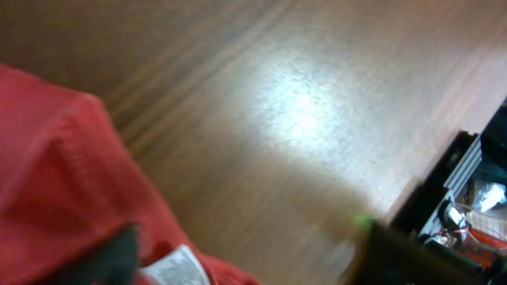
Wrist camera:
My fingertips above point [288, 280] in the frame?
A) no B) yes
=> B
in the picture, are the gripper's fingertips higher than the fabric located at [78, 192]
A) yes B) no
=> B
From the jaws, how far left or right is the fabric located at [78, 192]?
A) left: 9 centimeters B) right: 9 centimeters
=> A
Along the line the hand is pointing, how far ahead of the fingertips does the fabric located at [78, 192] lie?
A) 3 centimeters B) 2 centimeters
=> A
